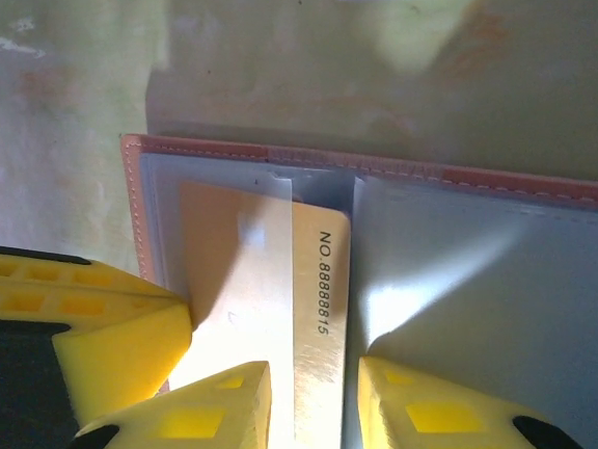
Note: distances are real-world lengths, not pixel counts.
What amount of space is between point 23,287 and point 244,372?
0.063m

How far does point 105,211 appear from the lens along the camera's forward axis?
0.524ft

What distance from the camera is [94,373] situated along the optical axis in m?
0.092

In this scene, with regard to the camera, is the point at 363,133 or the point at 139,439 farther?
the point at 363,133

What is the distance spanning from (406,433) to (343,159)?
2.15 inches

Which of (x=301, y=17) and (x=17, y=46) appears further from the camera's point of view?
(x=17, y=46)

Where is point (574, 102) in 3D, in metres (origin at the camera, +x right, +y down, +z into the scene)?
(0.043, -0.019, 0.062)

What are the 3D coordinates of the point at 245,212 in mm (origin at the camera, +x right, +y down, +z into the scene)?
(-13, -3, 99)

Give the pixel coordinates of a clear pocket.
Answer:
(252, 292)

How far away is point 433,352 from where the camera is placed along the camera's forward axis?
8.7cm

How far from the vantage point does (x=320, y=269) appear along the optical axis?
8.8 centimetres

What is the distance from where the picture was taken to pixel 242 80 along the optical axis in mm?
101

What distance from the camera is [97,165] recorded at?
15.5cm

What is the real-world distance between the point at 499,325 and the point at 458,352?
0.44 inches

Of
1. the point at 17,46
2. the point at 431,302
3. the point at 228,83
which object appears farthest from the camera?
the point at 17,46

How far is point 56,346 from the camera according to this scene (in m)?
0.086

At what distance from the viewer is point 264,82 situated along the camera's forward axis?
9.7 cm

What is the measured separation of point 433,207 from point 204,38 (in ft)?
0.242
